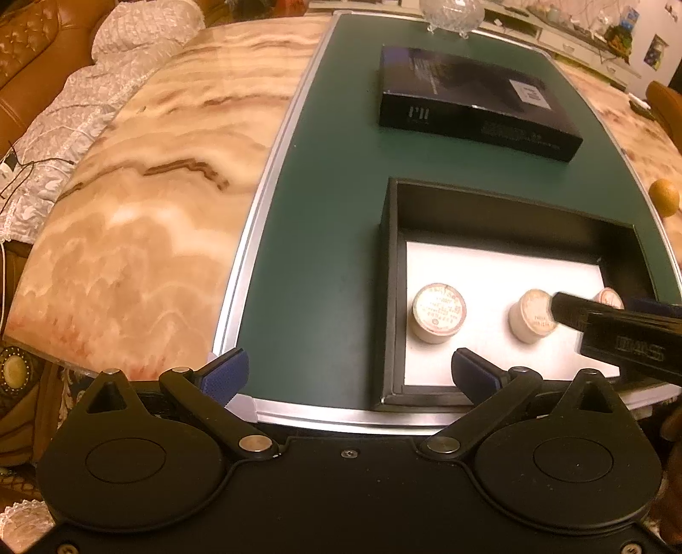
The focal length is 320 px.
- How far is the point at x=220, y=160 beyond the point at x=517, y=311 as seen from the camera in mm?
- ~109 millimeters
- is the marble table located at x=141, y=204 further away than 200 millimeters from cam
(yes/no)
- Yes
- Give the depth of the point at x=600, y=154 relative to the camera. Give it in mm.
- ~369 millimeters
